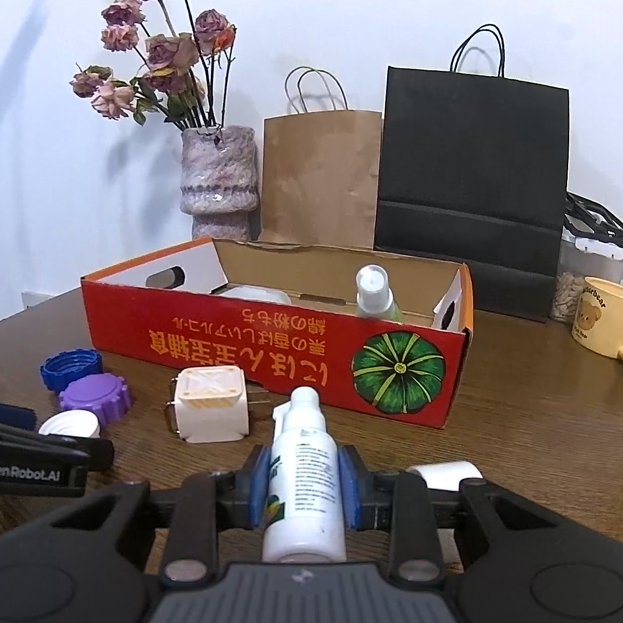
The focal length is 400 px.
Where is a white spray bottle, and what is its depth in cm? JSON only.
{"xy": [304, 530], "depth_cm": 9.8}
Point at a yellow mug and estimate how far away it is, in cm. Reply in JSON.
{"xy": [615, 324], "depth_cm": 35.8}
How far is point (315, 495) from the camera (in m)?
0.111
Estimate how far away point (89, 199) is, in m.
0.845
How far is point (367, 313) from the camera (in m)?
0.234
